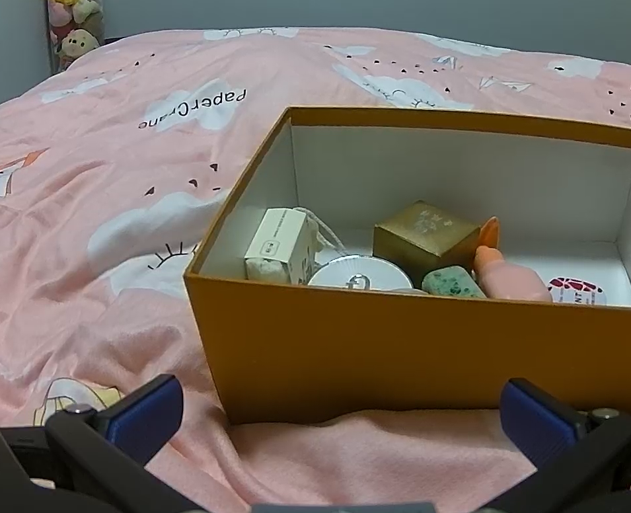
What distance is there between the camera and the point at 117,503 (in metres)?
0.061

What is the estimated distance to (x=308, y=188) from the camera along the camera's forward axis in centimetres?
42.9

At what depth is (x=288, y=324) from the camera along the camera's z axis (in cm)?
22.7

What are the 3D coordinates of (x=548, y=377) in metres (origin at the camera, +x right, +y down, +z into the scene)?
(0.115, 0.060, 0.223)

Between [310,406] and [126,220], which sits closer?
[310,406]

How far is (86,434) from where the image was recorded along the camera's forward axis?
0.077 metres

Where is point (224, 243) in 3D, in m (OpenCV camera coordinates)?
(-0.049, -0.007, 0.263)

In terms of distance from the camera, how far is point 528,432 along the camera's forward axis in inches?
4.14

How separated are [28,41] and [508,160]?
2.181 metres

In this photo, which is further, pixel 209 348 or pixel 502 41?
pixel 502 41

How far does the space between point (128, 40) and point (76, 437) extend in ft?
4.614

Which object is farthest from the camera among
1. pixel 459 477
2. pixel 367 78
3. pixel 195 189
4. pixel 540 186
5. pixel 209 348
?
pixel 367 78

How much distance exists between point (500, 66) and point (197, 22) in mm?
1506

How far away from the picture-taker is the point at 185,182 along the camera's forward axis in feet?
1.536

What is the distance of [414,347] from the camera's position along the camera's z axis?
0.224 metres

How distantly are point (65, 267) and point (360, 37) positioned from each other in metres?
1.032

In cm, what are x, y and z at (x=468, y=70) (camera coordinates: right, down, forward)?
(32.6, -40.4, 98.9)

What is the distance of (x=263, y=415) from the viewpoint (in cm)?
26.6

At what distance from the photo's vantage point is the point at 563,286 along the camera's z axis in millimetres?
339

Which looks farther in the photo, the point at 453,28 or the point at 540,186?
the point at 453,28

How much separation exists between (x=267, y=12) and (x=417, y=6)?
2.149 ft

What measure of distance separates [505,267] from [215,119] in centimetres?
48.0

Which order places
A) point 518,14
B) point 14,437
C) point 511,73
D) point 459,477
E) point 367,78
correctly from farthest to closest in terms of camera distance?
point 518,14
point 511,73
point 367,78
point 459,477
point 14,437
